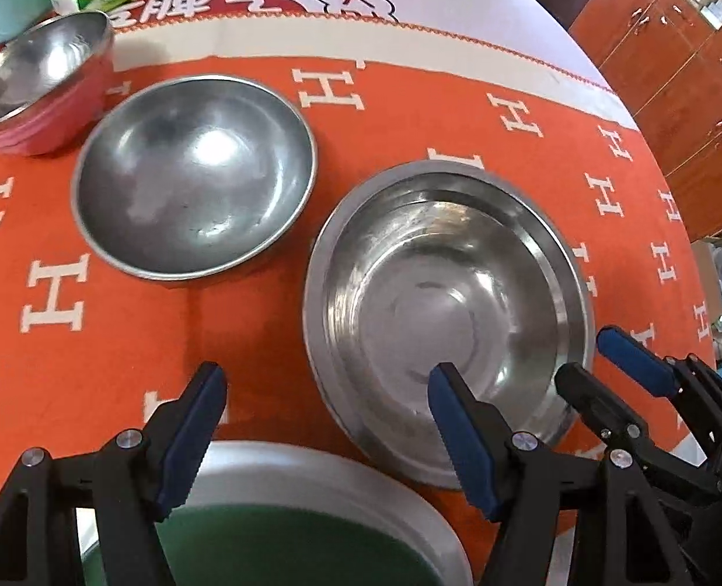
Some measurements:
When the mid bowl at column 194, row 185 and the green plate at column 279, row 569 are compared by camera distance, the farther is the mid bowl.
The camera depth at the wide shallow bowl at column 442, row 313 is 197 millimeters.
Seen from the camera, the pink bowl at column 45, row 127 lies at a depth of 128 millimeters.
Looking through the camera, the orange cloth at column 52, row 290 is about 146 millimeters away.
The spot at column 551, row 284 and the white plate at column 325, row 471 differ in depth, and the closer of them is the white plate at column 325, row 471.
The spot at column 262, row 351 lies at roughly 170 millimeters from the camera.
The camera is separated from the spot at column 606, row 256 by 254 millimeters.
Between the spot at column 551, row 284 and the green plate at column 279, row 569, the distance is 192 millimeters.
